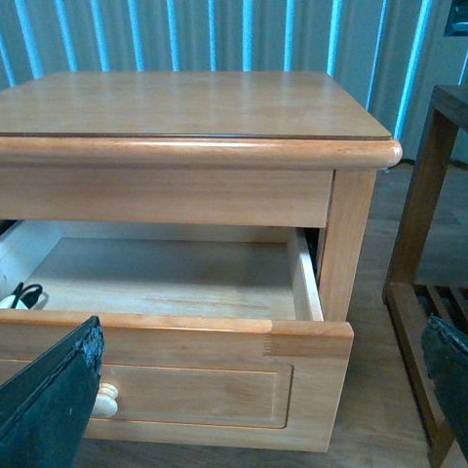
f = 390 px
Given the gripper's current pointing direction, how far ahead of the fingertips is the round pale knob at x=107, y=398?
Around 118 millimetres to go.
Is the round pale knob at x=107, y=398 right of the gripper or left of it?
Left, as far as I can tell.
